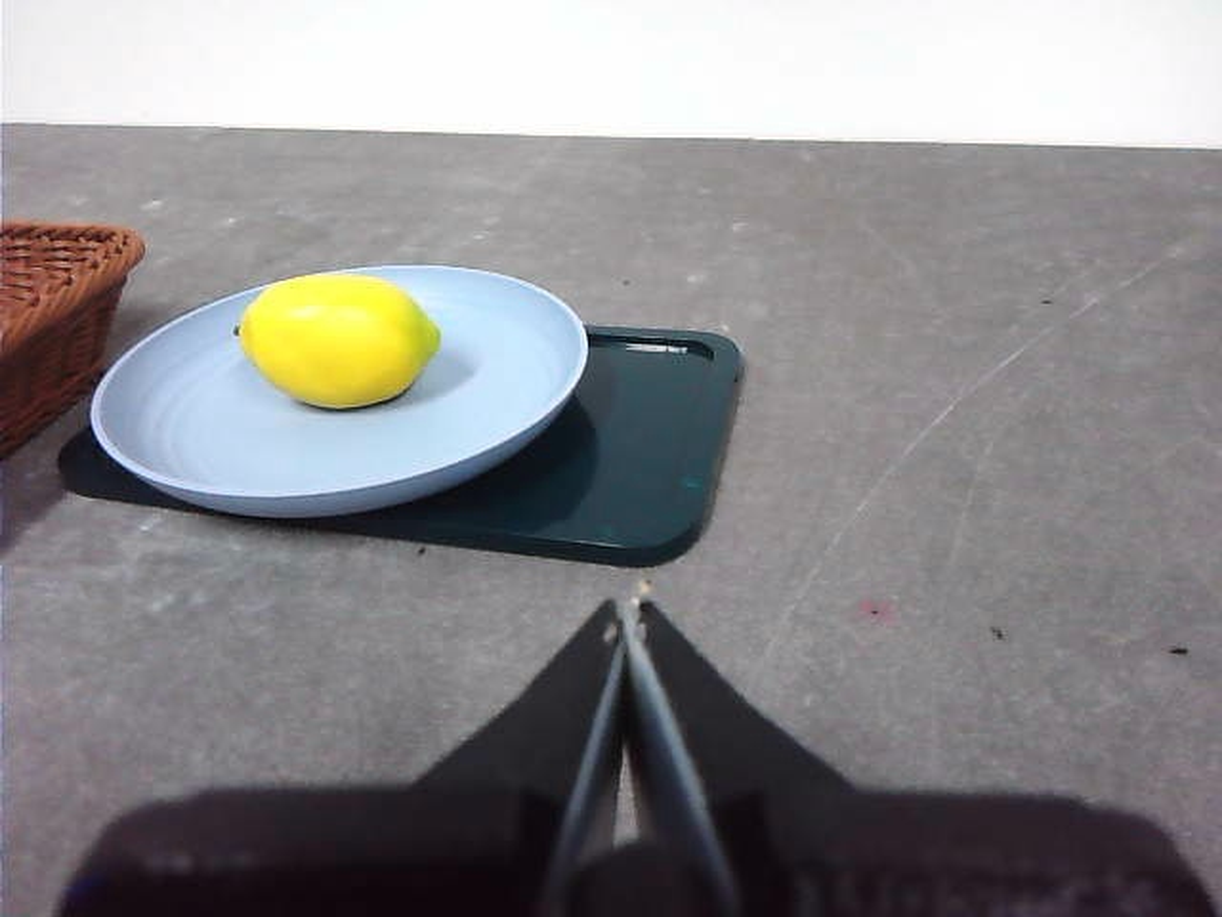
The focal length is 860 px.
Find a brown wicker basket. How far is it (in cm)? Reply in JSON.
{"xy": [35, 363], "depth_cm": 35.4}
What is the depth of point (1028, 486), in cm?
32.8
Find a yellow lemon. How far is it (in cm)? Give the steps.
Pixel: (333, 339)
Opposite edges: (282, 281), (396, 395)
Apparent span = sqrt((396 - 282)^2 + (395 - 281)^2) = 161 px
Actual span ≈ 6.3 cm
Distance from the camera = focal length * actual span / apparent span = 860 * 6.3 / 161 = 33.7 cm
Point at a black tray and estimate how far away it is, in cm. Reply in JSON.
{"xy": [613, 488], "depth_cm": 33.0}
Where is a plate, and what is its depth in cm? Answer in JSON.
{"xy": [184, 411], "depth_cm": 36.5}
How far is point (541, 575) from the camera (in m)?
0.30
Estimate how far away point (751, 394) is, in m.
0.39
